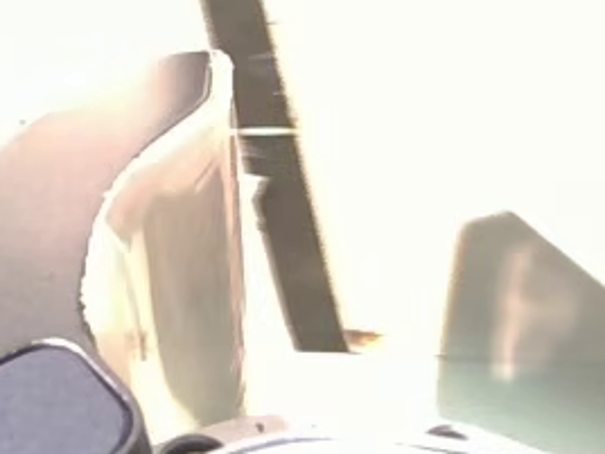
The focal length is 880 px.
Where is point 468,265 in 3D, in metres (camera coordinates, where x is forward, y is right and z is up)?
(0.215, 0.039, -0.009)

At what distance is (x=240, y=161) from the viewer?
0.212 meters

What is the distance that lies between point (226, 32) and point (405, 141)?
1.83 inches

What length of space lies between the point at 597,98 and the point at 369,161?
51 millimetres

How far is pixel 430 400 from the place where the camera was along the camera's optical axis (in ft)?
0.803

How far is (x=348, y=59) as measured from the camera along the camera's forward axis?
0.623 feet

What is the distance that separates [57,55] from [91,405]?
0.502 ft

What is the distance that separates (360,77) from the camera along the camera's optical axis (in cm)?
19.2

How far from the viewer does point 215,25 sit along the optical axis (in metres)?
0.192

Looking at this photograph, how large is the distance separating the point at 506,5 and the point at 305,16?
41 millimetres

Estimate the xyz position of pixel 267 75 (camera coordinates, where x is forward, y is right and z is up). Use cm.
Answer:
(19.6, -0.8, 3.4)

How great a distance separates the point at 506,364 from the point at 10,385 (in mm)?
174

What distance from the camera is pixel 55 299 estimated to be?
0.252ft

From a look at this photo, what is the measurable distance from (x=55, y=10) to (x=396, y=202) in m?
0.091

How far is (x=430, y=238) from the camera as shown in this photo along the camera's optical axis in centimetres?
21.3

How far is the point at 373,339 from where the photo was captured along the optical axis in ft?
0.775

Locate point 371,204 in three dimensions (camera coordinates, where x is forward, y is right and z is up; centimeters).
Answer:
(21.1, 1.6, 0.6)

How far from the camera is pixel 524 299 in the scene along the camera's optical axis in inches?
8.47
